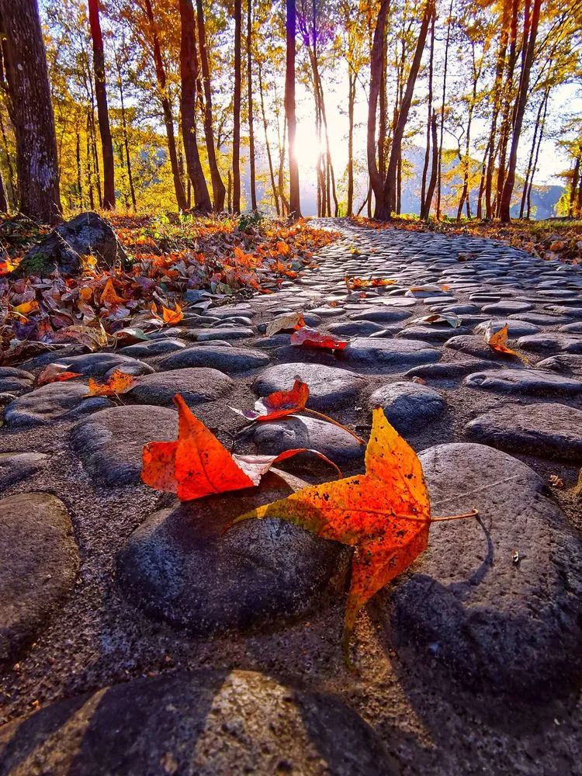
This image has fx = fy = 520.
What's the spatial distance between the large flat stone near (x=226, y=563) and the curled dry leaf near (x=366, y=514)?
roughly 0.062 m
How far does the curled dry leaf near (x=366, y=514) extend at its longest?
Maybe 0.089 m.
how long the scattered leaf on path near (x=203, y=462) in real life
It comes to about 0.089 m.
Looking at this photo, what's the depth of the large flat stone near (x=226, y=563)?
About 0.217 m from the camera.
